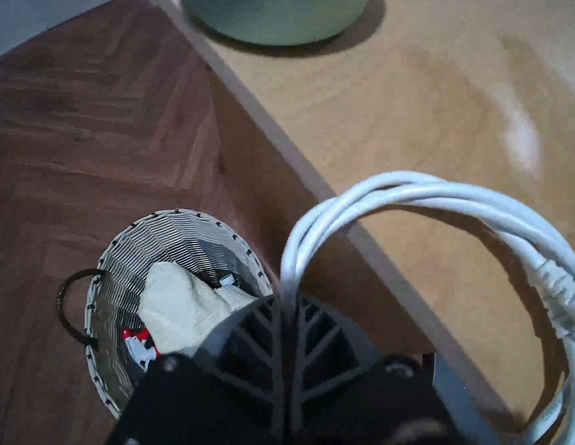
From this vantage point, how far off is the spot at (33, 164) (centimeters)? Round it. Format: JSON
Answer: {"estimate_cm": 95}
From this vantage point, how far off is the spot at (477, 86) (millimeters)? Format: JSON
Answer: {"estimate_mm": 154}
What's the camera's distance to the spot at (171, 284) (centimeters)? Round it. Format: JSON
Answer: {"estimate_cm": 61}
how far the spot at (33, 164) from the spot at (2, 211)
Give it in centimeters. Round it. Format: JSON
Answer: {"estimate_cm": 18}
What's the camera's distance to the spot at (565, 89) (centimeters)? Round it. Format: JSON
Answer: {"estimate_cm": 16}
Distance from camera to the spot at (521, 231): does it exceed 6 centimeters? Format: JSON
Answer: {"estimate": true}
